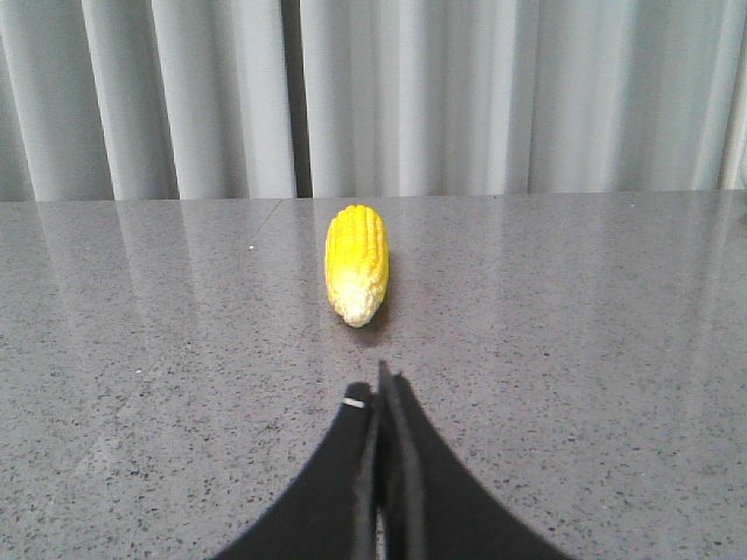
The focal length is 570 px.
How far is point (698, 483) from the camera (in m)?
0.243
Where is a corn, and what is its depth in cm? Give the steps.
Location: (358, 264)
Edge pixels: (325, 266), (389, 266)
Size in the image = 389 - 325 = 64 px
Real size ≈ 4.6 cm
Distance = focal length × real size / size in the image = 570 × 4.6 / 64 = 41.0 cm
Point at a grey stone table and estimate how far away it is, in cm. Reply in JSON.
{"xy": [584, 350], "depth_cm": 35.1}
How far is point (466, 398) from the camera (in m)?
0.306
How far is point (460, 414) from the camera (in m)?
0.292
